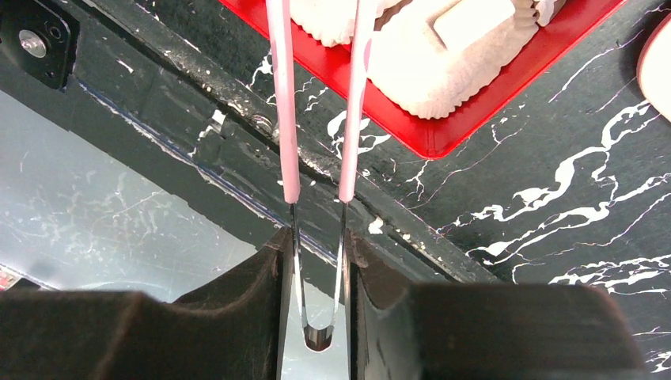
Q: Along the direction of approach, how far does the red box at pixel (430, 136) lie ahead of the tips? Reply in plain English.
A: For the fingertips to be even with the red box at pixel (430, 136), the arm must advance 0.078 m.
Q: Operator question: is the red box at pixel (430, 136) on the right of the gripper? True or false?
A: True.
